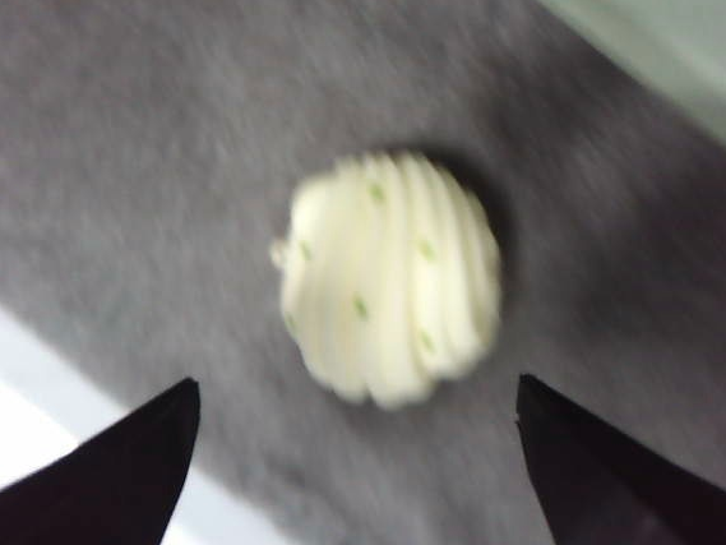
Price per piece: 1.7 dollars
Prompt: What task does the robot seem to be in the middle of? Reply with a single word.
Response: Grasping

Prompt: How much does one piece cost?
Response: One piece costs 1.7 dollars.

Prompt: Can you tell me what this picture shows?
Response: A slightly blurry view of a pale, ridged, bun-like object with small green flecks on a grey surface, with two dark gripper fingers at the bottom edge.

Prompt: Camera-to-grey counter near (130, 121) range? Reply in plain English.
Response: I'd say 15.5 cm.

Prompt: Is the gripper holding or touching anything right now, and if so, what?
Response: Nothing yet

